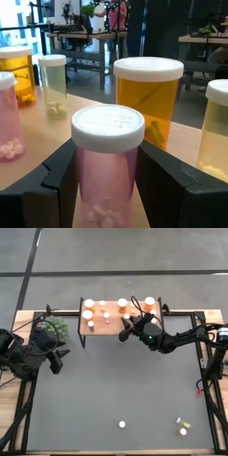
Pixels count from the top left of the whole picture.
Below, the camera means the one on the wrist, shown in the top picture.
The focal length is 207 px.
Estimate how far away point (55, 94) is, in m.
0.21
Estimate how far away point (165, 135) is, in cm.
14.6
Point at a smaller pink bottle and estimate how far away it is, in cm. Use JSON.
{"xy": [3, 114], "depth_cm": 14.0}
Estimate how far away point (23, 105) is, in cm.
24.4
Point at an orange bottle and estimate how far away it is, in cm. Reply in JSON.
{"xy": [148, 95], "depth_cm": 12.8}
